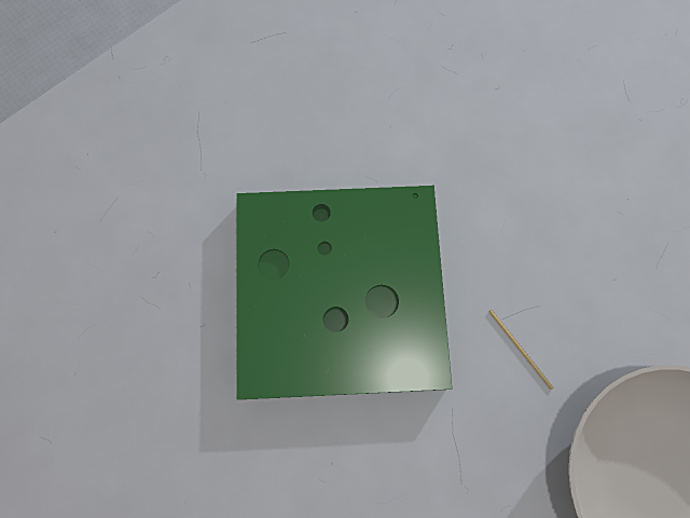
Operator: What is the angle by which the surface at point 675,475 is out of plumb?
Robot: approximately 90°
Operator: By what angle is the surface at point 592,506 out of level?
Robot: approximately 38°
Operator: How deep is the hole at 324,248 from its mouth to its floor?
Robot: approximately 7 mm
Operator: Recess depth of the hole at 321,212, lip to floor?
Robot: approximately 13 mm
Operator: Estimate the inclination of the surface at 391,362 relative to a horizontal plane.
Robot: approximately 0°
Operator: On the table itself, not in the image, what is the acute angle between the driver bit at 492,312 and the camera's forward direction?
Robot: approximately 39°
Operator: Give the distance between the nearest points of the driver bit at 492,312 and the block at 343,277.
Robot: approximately 39 mm
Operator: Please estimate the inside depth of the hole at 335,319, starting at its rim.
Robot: approximately 17 mm
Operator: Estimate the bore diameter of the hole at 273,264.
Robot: approximately 25 mm
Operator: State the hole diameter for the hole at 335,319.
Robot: approximately 20 mm
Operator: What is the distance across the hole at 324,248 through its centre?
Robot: approximately 11 mm
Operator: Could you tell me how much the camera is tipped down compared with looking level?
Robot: approximately 77°
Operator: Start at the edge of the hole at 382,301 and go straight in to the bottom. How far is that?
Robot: approximately 10 mm
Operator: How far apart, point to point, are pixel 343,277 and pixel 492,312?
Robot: approximately 123 mm
